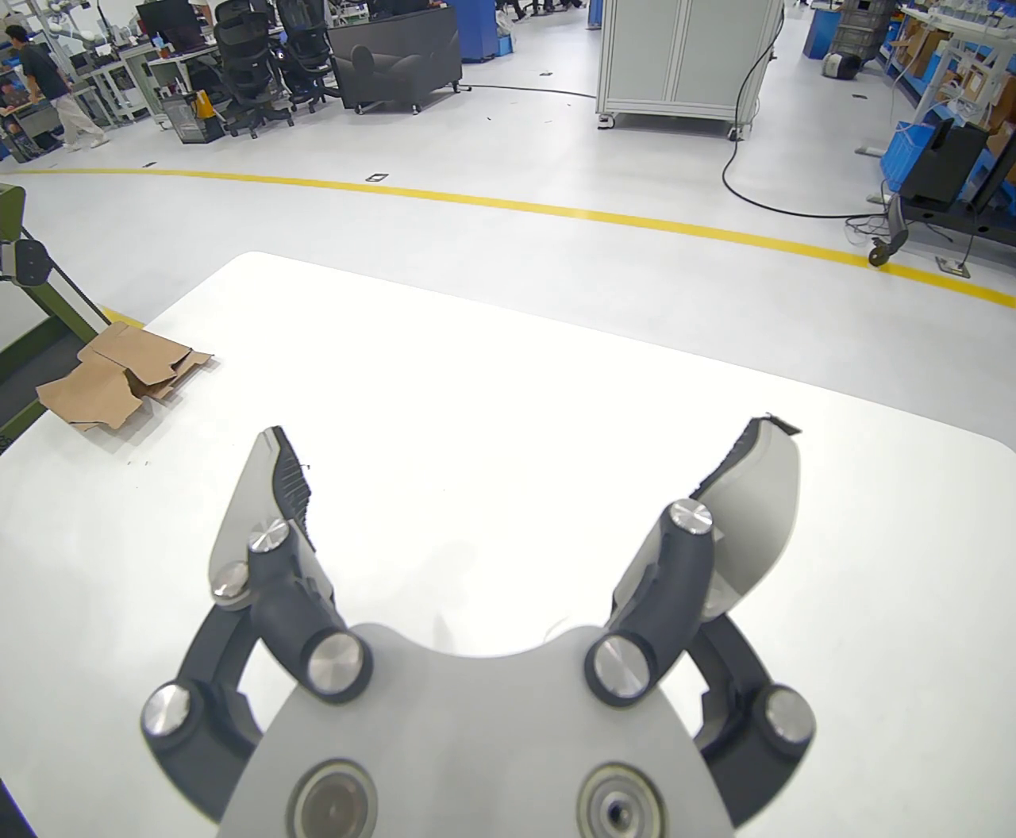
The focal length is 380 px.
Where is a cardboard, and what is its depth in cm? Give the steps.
Location: (125, 365)
Endpoints: (68, 421), (163, 338)
Span in pixels = √((163 − 68)² + (421 − 338)²) = 126 px
Real span ≈ 14.3 cm
Depth = focal length × real span ÷ span in pixels = 380 × 14.3 ÷ 126 = 43.1 cm
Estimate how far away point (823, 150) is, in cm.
210.6
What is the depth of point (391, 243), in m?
1.79
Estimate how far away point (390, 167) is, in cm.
234.1
